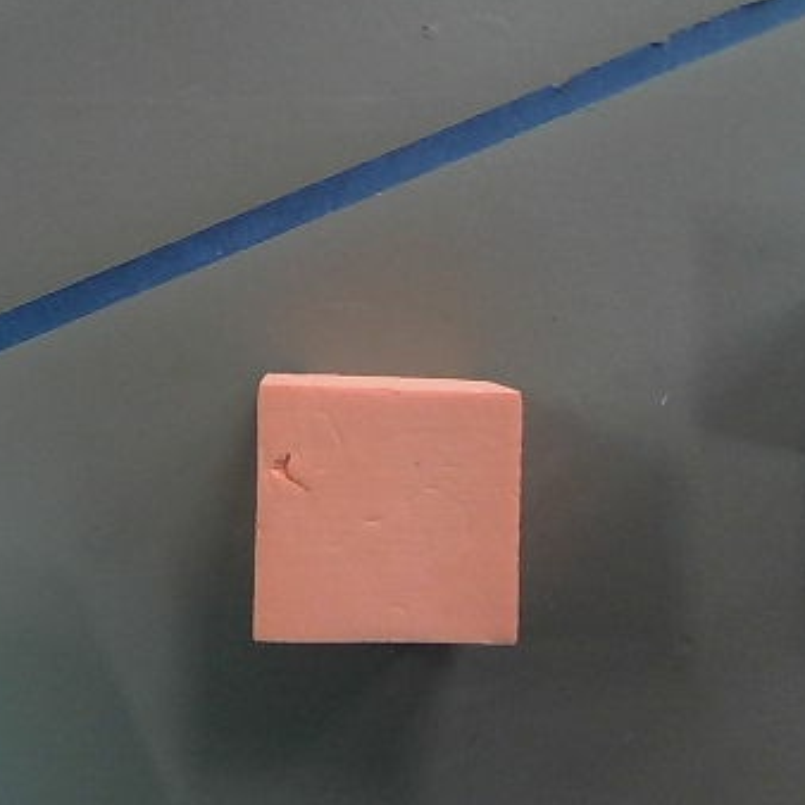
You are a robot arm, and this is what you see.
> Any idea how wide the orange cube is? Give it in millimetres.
roughly 61 millimetres
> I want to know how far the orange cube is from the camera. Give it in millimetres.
roughly 262 millimetres
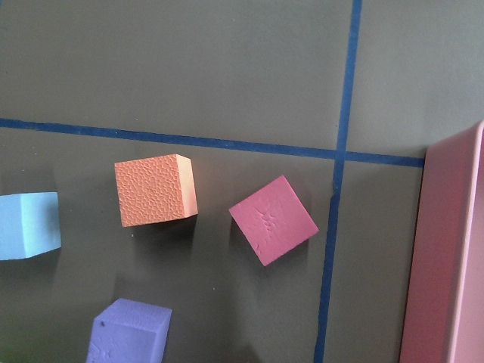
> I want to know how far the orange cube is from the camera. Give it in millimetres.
roughly 319 millimetres
